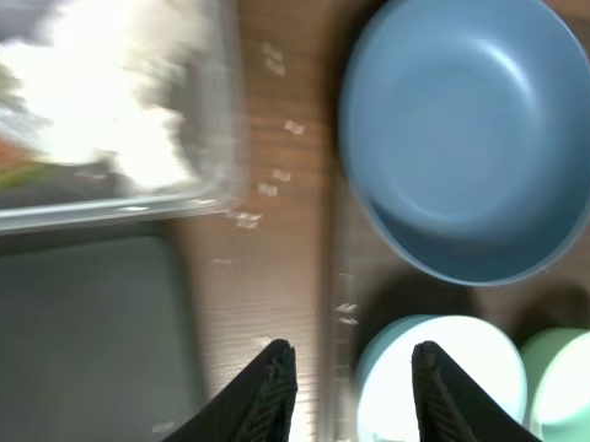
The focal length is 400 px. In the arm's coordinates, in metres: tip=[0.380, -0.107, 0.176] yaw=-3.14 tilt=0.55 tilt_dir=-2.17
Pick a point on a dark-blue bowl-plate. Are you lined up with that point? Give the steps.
Dark-blue bowl-plate: at (473, 123)
Spot straight below the gripper: (260, 269)
Offset right in the picture ~ 0.160 m
Offset up in the picture ~ 0.110 m
Picture right, in the arm's axes = (cos(yaw), sin(yaw)) = (cos(-3.14), sin(-3.14)) = (-1.000, -0.002)
Picture up, in the arm's axes = (-sin(yaw), cos(yaw)) = (0.002, -1.000)
Move = offset right * picture right + offset up * picture up = 0.160 * (-1.000, -0.002) + 0.110 * (0.002, -1.000) = (-0.160, -0.110) m
Goal = tip + move = (0.380, -0.107) + (-0.160, -0.110) = (0.220, -0.217) m
Length of the move = sqrt((-0.160)**2 + (-0.110)**2) = 0.194 m
Lined up (within 0.02 m)? 0.194 >= 0.02, so no
